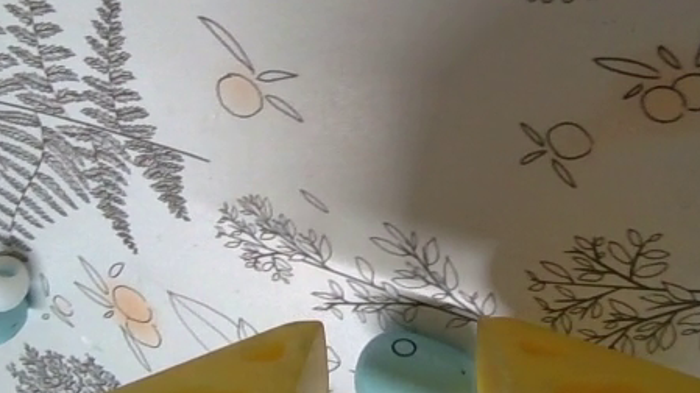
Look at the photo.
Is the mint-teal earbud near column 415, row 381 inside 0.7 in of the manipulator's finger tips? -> yes
